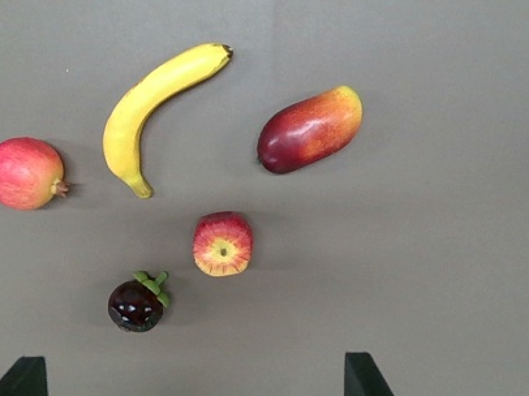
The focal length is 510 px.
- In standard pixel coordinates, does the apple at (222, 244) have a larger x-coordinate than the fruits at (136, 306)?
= yes
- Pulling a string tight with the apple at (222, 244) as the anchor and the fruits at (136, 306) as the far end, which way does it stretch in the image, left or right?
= left
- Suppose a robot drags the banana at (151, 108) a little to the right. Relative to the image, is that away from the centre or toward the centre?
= toward the centre
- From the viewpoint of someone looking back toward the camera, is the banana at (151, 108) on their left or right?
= right
